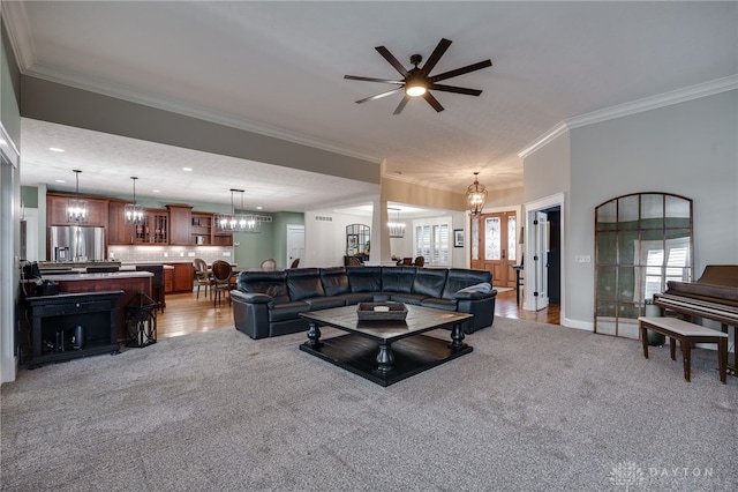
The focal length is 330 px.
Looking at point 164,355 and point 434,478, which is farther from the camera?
point 164,355

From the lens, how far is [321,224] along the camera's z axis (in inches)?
437

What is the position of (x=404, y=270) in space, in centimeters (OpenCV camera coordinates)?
(69, 48, 645)

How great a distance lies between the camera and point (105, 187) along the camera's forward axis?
7.59m

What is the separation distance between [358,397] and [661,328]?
3158mm

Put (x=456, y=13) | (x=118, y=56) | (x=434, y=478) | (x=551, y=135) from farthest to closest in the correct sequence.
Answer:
(x=551, y=135), (x=118, y=56), (x=456, y=13), (x=434, y=478)

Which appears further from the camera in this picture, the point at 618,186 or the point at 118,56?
the point at 618,186

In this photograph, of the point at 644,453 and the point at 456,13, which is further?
the point at 456,13

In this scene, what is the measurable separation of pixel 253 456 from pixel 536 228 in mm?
6346

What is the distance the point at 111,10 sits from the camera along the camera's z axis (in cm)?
267

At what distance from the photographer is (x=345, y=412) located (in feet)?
8.17

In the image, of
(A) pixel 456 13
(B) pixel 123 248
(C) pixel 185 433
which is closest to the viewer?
(C) pixel 185 433

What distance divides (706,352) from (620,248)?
1.50m

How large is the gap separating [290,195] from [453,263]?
20.2ft

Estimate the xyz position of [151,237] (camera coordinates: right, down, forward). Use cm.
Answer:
(-598, -24, 908)

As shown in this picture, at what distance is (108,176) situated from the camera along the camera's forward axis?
247 inches

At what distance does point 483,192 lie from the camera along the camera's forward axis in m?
7.59

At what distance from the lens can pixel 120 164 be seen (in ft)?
17.5

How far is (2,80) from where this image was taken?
274 centimetres

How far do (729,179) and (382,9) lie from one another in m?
4.52

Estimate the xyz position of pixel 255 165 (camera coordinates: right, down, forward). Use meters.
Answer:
(-1.85, -1.31, 5.39)

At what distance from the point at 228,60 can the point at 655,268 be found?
5.82m

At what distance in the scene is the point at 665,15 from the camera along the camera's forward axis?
2.77 m
